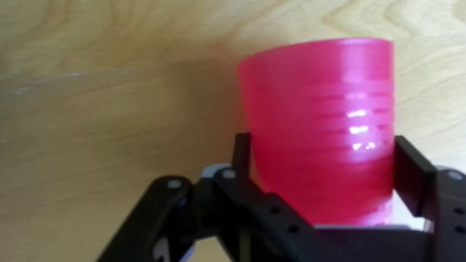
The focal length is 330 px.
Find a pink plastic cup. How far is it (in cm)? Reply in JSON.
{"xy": [318, 121], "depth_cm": 13.3}
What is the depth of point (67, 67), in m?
0.196
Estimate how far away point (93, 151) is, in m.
0.188
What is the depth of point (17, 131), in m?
0.187
